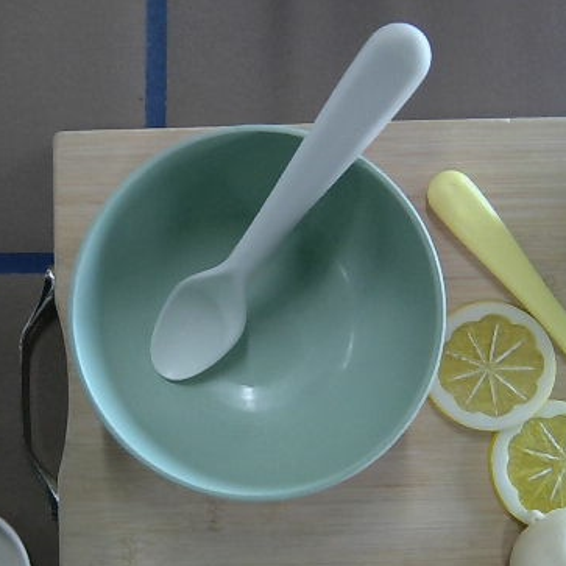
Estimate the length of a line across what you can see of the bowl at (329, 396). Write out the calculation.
Actual size ~ 13.5 cm
Edge pixels: (258, 127), (258, 499)
Apparent size = 499 - 127 = 372 px
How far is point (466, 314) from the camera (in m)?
0.327
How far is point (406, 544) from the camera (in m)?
0.326
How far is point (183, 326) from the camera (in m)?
0.299
